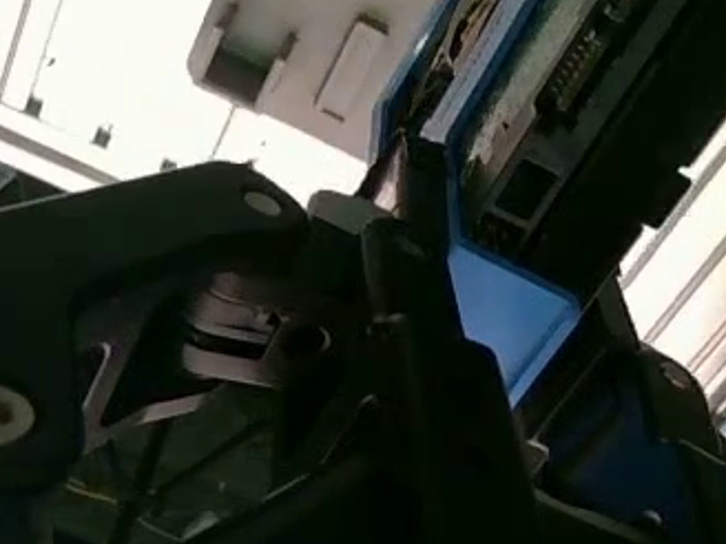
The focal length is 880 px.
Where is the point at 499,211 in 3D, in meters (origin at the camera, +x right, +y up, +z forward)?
(0.020, 0.009, 0.125)

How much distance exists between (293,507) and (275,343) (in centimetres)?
3.6

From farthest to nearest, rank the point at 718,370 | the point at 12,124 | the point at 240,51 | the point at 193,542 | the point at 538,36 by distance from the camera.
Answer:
the point at 718,370, the point at 12,124, the point at 240,51, the point at 538,36, the point at 193,542

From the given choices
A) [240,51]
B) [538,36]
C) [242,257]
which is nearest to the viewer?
[242,257]

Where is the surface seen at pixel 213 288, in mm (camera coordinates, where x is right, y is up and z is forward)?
(-17, -2, 102)

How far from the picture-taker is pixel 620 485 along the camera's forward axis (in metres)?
0.107

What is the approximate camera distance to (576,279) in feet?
0.411

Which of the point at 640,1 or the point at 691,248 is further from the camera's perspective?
the point at 691,248

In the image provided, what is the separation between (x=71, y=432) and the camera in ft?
0.231

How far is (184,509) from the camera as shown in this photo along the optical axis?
5.824 feet

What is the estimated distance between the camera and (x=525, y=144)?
0.123 meters

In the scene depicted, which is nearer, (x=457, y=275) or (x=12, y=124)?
(x=457, y=275)

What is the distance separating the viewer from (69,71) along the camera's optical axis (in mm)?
501

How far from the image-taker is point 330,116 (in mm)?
482

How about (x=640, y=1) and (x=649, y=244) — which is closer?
(x=640, y=1)

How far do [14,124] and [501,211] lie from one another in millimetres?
454

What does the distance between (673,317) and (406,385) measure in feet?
1.672

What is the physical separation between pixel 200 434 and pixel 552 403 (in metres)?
1.559

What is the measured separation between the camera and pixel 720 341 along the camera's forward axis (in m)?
0.562

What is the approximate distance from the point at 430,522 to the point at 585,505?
0.163 feet

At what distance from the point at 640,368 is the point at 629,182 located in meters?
0.026

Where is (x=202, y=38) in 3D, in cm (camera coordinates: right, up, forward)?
(-8.4, 12.4, 47.6)

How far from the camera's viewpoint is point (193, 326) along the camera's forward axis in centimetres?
10.6
